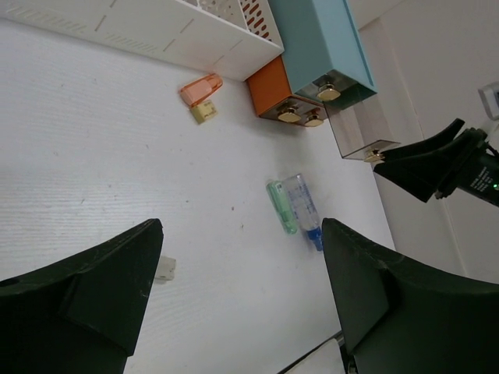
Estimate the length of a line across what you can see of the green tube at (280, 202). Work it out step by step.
Real size ≈ 8.5 cm
Opposite edges: (272, 182), (293, 233)
Size in pixels = √((293 - 272)² + (233 - 182)²) = 55 px
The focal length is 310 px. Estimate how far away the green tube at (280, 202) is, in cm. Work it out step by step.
Depth = focal length · real size / size in pixels = 310 · 8.5 / 55 = 47.9 cm
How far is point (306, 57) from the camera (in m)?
0.428
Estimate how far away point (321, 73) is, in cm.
41.5
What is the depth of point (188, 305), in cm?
30.7
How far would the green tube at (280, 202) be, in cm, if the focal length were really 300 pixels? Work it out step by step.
Depth = focal length · real size / size in pixels = 300 · 8.5 / 55 = 46.4 cm
